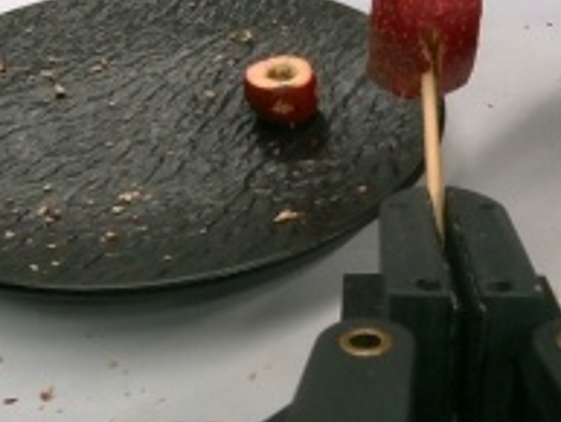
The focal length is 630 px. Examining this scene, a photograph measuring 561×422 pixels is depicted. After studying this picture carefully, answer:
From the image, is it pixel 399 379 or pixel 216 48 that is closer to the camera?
pixel 399 379

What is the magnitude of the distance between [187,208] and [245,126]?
0.175 ft

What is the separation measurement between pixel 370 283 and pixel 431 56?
4.2 cm

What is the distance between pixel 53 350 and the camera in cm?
18.4

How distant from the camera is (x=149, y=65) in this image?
0.942ft

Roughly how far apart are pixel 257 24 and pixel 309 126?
0.278ft

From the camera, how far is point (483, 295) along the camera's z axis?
0.073m

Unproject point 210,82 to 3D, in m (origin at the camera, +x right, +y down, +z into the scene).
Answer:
(-0.029, -0.055, 0.276)

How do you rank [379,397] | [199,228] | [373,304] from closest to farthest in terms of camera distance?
[379,397]
[373,304]
[199,228]

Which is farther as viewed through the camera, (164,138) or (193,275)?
(164,138)

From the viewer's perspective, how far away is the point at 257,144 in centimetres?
24.0

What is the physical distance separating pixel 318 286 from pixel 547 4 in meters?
0.262

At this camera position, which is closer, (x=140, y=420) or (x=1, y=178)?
(x=140, y=420)

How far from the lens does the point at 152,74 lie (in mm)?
282

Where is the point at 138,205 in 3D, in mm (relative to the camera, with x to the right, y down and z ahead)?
(-45, -2, 214)

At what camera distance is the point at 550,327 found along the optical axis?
0.227 ft

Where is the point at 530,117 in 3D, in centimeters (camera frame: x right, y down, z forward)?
(11.0, -4.1, 26.6)

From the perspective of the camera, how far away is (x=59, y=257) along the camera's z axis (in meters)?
0.186

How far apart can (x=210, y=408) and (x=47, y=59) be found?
18.4 cm

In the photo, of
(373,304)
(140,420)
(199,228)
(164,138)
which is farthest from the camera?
(164,138)

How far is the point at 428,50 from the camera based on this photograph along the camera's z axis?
0.103 meters

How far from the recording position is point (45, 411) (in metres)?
0.170
